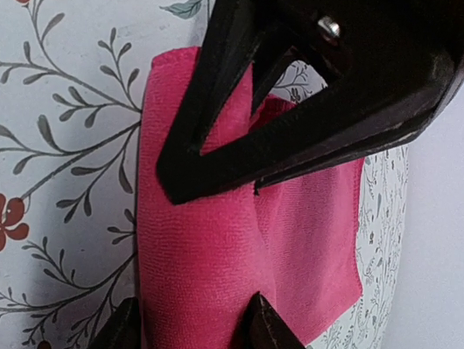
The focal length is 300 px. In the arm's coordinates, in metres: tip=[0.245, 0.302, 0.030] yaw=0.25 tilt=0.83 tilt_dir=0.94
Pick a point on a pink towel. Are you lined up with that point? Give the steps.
Pink towel: pixel (282, 244)
Where the gripper would land if lowered straight down: (193, 309)
Gap right in the picture ≈ 0.069 m
Gap up in the picture ≈ 0.008 m
Picture right, in the arm's axes = (cos(yaw), sin(yaw)) = (cos(0.25), sin(0.25)) = (0.969, 0.247)
Picture up, in the arm's axes = (-sin(yaw), cos(yaw)) = (-0.247, 0.969)
Move = gap right × picture right + gap up × picture up = 0.069 × (0.969, 0.247) + 0.008 × (-0.247, 0.969) = (0.065, 0.025) m
New position = tip + move = (0.245, 0.302) + (0.065, 0.025) = (0.310, 0.327) m
Length of the move = √(0.065² + 0.025²) = 0.070 m
Lined up (within 0.02 m)? 0.070 ≥ 0.02, so no
